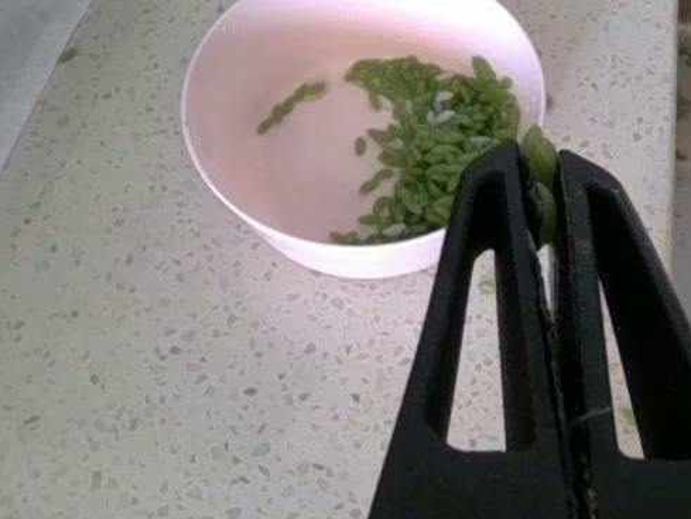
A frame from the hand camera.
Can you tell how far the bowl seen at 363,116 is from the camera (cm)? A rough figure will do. ~33 cm
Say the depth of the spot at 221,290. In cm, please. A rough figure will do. ~31 cm
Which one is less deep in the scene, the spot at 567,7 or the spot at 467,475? the spot at 467,475
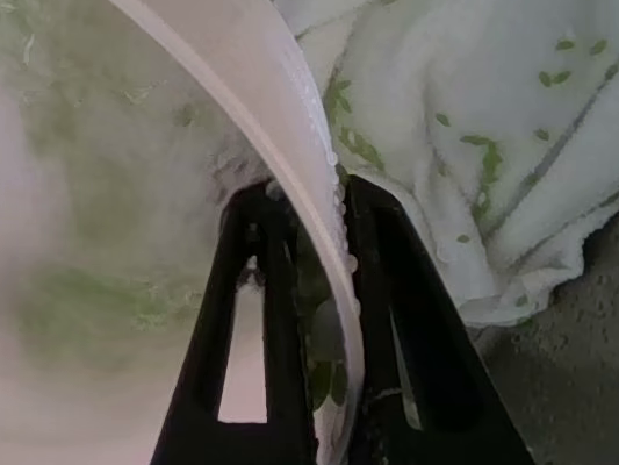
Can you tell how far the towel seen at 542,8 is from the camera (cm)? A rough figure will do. ~30 cm
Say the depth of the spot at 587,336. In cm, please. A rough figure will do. ~35 cm
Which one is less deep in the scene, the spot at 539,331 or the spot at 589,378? the spot at 589,378
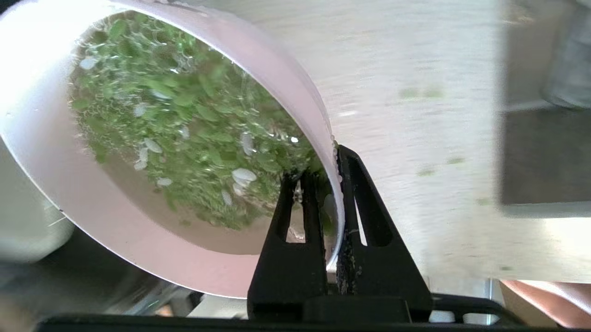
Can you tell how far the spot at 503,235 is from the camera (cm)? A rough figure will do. ~32 cm
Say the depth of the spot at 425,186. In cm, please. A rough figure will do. ~30 cm
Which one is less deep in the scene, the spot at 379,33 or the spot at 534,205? the spot at 379,33
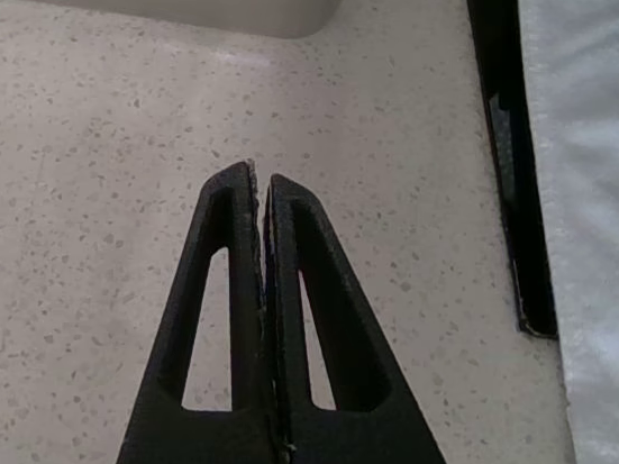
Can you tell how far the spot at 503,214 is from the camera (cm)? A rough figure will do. ~31 cm
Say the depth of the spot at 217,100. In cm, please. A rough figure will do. ~31 cm
